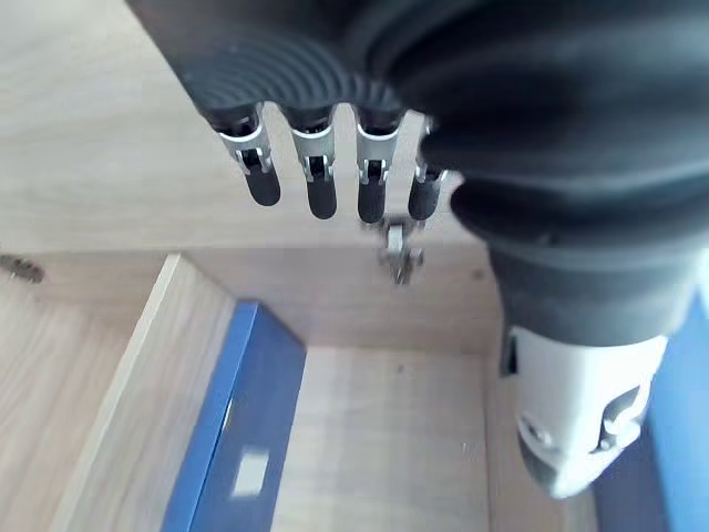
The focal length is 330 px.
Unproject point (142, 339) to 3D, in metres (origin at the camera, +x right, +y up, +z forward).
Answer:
(-0.221, -0.063, 0.336)

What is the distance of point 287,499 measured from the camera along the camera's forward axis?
0.539 meters

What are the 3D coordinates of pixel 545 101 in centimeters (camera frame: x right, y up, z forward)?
(2.2, 2.1, 4.0)

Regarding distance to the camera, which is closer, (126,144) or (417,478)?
(126,144)

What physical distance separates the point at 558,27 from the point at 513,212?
0.021 metres

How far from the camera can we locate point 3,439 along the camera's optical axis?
0.497 m

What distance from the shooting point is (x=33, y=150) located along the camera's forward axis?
1.032 ft

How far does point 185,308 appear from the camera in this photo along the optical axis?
38.4cm

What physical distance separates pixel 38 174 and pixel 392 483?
1.941 feet

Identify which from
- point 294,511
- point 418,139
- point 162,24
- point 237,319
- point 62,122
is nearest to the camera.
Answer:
point 162,24

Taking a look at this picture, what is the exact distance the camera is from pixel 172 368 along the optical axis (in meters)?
0.367

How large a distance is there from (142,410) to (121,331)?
0.445m

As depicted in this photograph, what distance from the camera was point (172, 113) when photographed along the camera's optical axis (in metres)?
0.265

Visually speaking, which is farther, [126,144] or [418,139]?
[126,144]

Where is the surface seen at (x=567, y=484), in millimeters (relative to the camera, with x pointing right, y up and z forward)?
(46, -47, 76)

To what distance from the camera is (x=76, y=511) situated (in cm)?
27.1

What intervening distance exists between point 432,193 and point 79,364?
73.3cm

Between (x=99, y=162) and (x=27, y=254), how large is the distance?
27.4 cm

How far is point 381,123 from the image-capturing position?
129 millimetres

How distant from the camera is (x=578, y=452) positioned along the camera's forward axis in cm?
6.8

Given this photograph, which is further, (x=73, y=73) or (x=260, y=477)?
(x=260, y=477)

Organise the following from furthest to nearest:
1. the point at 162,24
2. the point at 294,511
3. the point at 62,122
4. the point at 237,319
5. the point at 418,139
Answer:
the point at 294,511 > the point at 237,319 > the point at 62,122 > the point at 418,139 > the point at 162,24

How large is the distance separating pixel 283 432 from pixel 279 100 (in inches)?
22.61
